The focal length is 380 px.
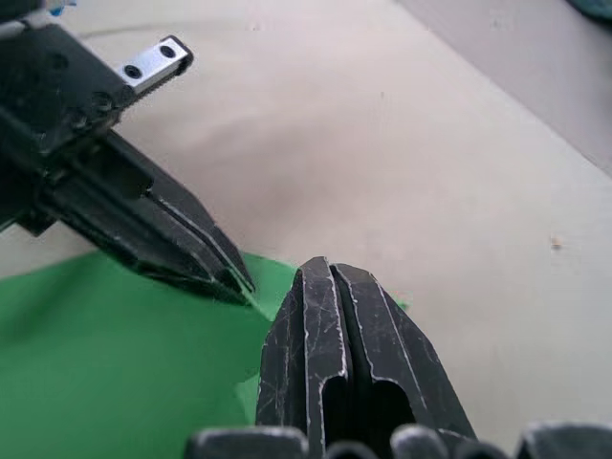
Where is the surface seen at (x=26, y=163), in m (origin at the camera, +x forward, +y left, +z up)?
(0.108, 0.082, 0.018)

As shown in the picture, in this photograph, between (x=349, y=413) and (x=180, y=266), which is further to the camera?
(x=180, y=266)

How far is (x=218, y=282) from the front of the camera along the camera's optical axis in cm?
12.9

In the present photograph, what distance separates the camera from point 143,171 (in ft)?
0.423

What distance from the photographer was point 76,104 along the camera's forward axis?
11.1 centimetres

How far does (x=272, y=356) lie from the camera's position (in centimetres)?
6.5

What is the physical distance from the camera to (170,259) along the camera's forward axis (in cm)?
11.9

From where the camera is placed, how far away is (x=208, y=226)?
129 mm

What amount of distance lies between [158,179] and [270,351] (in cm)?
8.8

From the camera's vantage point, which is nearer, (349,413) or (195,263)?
(349,413)

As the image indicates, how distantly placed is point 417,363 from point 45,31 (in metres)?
0.137

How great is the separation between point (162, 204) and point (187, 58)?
6.2 cm

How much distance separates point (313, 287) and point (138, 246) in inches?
2.58

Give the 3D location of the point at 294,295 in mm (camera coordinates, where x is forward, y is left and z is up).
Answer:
(77, 2, -14)

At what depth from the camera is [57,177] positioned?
0.115 meters

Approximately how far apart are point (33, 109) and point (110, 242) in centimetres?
4.3

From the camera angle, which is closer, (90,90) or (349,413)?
(349,413)

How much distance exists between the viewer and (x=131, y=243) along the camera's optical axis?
0.374 ft

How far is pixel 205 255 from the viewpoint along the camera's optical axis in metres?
0.122

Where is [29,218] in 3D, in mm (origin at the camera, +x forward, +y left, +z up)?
(123, 93, 3)

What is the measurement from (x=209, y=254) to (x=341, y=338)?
0.072 meters
